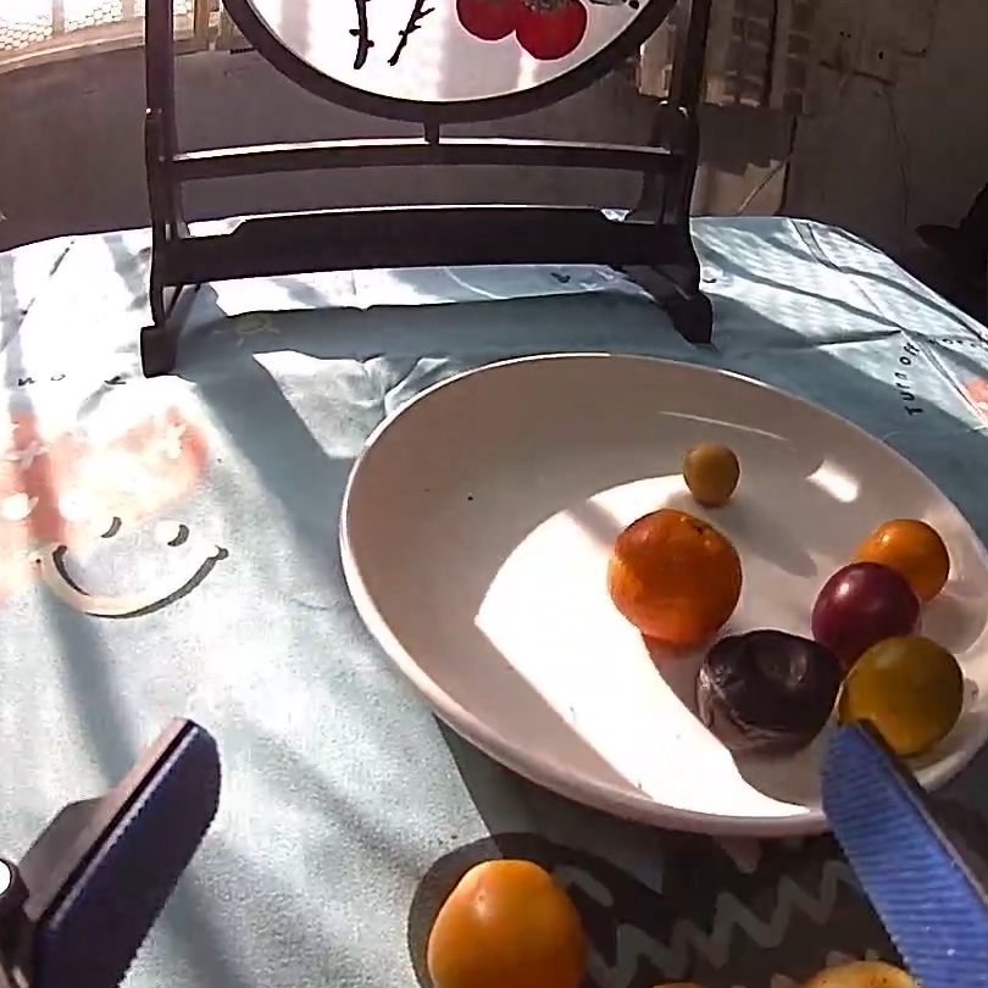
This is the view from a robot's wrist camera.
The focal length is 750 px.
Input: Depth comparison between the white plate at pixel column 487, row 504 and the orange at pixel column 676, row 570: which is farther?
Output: white plate
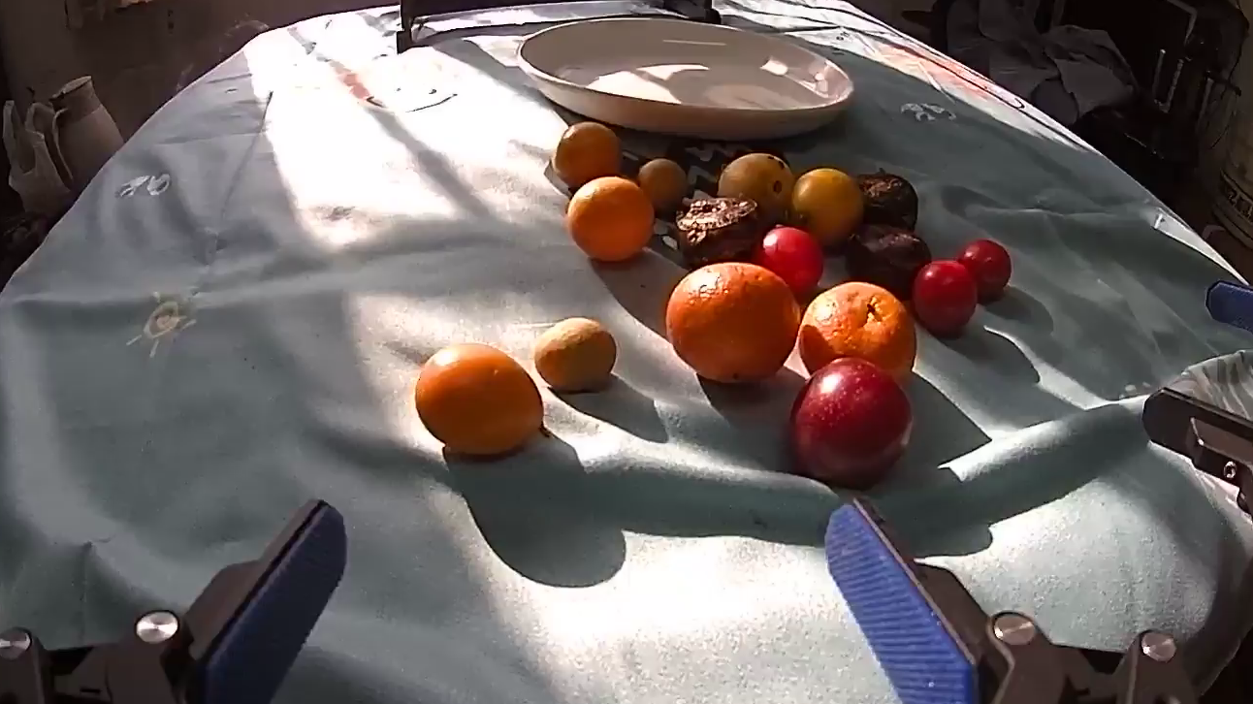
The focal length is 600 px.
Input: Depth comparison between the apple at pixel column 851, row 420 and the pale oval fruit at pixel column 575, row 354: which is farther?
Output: pale oval fruit
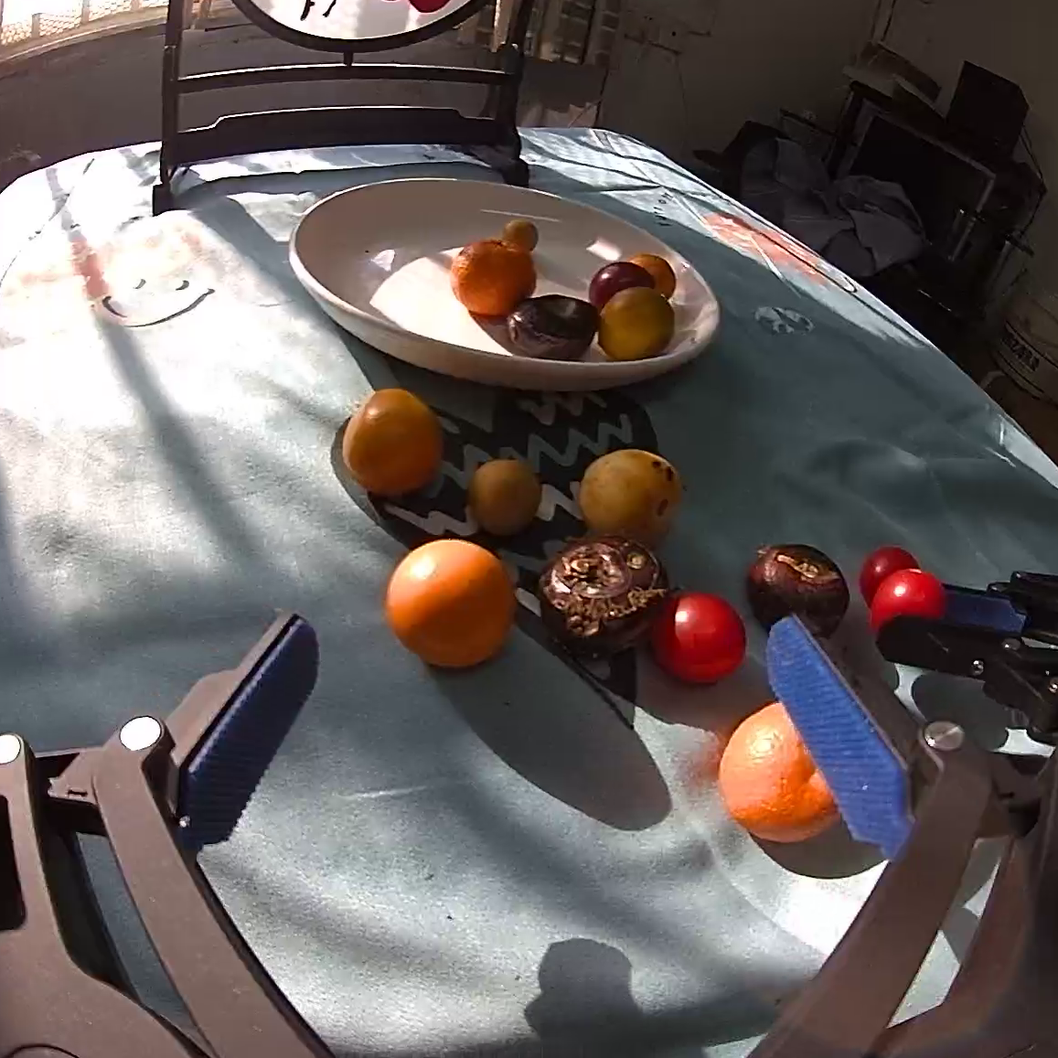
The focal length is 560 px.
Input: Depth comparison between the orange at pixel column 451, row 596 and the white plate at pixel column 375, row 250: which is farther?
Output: white plate
